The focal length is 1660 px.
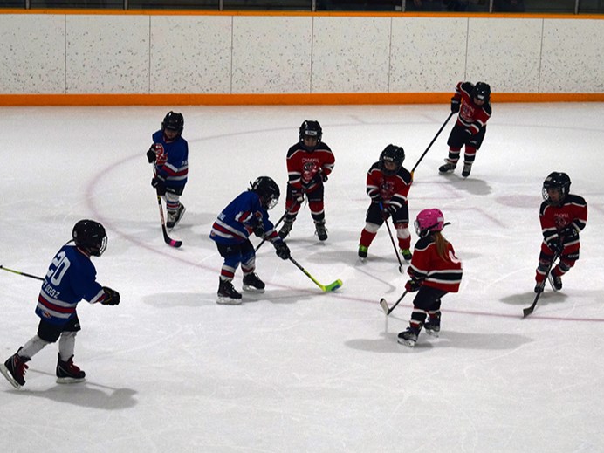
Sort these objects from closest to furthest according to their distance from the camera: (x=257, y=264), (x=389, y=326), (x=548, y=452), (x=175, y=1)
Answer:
(x=548, y=452)
(x=389, y=326)
(x=257, y=264)
(x=175, y=1)

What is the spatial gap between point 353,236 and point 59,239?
2219mm

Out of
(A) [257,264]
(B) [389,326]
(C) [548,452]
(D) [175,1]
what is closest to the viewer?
(C) [548,452]

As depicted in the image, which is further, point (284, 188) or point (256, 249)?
point (284, 188)

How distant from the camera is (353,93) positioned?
824 inches

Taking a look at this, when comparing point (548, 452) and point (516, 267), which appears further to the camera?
point (516, 267)

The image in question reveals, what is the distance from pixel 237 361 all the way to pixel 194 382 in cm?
49

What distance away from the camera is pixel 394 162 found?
11.1 m

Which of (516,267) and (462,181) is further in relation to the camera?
(462,181)

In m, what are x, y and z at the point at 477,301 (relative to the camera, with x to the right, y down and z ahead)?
(1.09, 0.47, 10.35)

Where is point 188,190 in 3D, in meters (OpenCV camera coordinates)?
(-0.99, -0.31, 14.40)

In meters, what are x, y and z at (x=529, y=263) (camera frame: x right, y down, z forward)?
(1.60, 0.26, 11.64)

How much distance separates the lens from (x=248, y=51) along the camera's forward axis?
20186mm

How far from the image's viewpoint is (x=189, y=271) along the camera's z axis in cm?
1109

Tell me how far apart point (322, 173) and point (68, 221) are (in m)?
2.08

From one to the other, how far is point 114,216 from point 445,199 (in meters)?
2.99

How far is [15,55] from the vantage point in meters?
19.3

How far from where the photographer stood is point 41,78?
767 inches

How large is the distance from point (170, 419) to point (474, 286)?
3.70 m

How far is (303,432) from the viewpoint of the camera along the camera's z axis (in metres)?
7.40

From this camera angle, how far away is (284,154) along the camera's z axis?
16.5m

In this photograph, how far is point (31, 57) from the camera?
1933cm

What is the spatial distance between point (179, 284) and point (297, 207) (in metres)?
1.95
